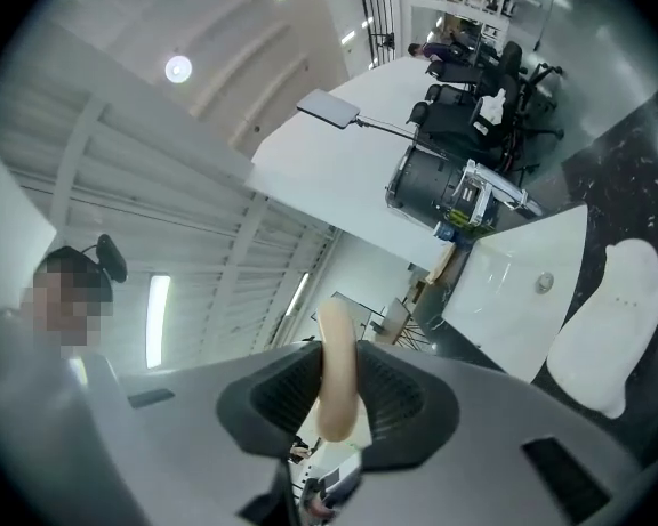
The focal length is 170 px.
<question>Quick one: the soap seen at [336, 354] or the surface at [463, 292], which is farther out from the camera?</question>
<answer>The surface at [463, 292]</answer>
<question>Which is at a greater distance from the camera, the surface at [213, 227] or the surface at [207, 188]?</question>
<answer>The surface at [213, 227]</answer>
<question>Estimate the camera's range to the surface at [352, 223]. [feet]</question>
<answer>4.9 feet</answer>
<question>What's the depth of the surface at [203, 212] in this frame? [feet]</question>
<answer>5.9 feet</answer>
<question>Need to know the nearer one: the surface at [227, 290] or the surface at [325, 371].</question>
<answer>The surface at [325, 371]</answer>
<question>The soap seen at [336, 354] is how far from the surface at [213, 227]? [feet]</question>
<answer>8.2 feet</answer>
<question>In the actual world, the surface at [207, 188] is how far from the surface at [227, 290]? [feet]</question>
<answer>5.4 feet</answer>
